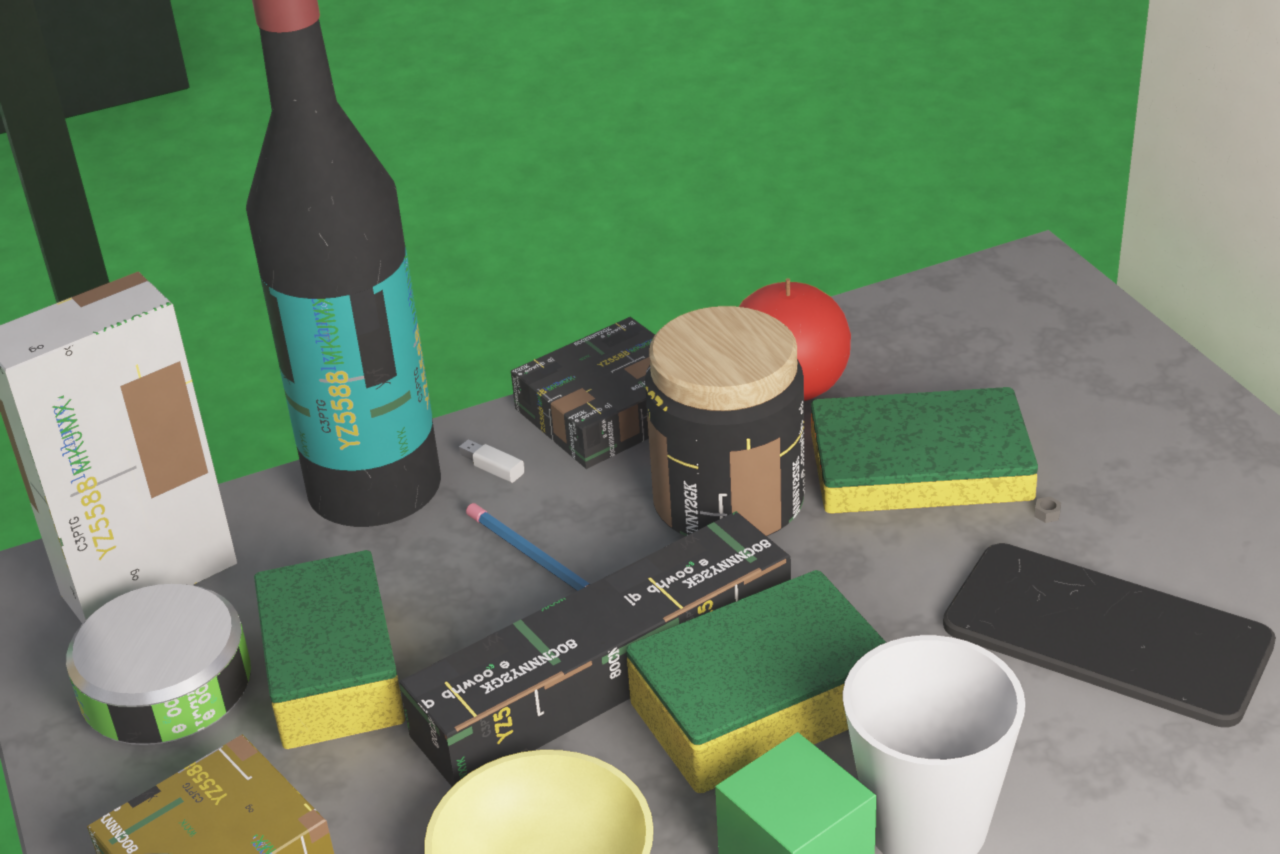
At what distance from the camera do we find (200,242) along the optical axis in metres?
2.898

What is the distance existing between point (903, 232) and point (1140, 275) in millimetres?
1541

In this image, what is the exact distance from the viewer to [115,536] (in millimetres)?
954

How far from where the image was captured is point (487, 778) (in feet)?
2.788

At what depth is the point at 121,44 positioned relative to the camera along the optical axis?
322.1cm

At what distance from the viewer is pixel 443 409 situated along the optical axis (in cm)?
251.7

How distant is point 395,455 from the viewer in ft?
3.310

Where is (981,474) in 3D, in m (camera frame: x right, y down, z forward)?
(0.182, 0.025, 1.002)

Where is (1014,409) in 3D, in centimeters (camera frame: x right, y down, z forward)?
(20.8, -1.0, 104.2)

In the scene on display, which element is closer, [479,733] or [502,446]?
[479,733]

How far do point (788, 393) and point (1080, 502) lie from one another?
18.0 cm

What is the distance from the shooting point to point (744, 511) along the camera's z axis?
981mm

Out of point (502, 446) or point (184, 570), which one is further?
point (502, 446)

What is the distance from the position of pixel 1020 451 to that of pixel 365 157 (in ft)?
1.247

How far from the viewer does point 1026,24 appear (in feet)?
10.930

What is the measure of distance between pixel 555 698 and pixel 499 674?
1.13 inches

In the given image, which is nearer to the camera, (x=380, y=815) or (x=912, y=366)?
(x=380, y=815)

